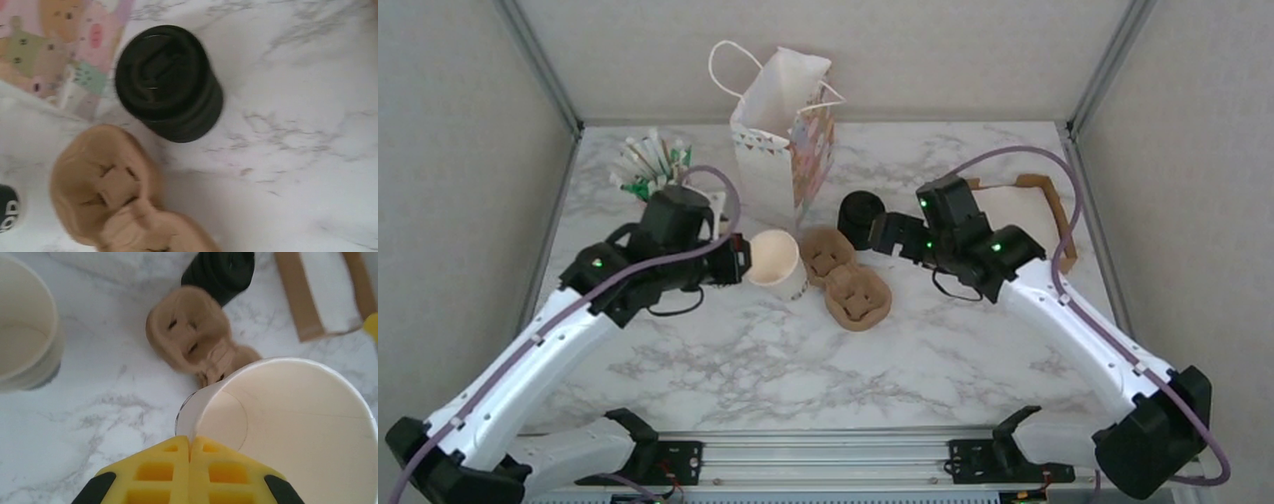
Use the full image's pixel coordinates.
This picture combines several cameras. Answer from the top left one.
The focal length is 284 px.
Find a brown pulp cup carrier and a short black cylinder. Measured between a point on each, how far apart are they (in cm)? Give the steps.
Brown pulp cup carrier: pixel (135, 229), depth ≈ 24.5 cm
Short black cylinder: pixel (167, 81), depth ≈ 23.7 cm
Offset across the image ≈ 12.9 cm
Depth offset = 24.5 - 23.7 = 0.8 cm
Straight-line distance = sqrt(offset across the image^2 + depth offset^2) = sqrt(12.9^2 + 0.8^2) = 12.9 cm
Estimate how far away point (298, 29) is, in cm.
28.6
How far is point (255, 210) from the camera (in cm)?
27.5
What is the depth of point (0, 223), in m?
0.357
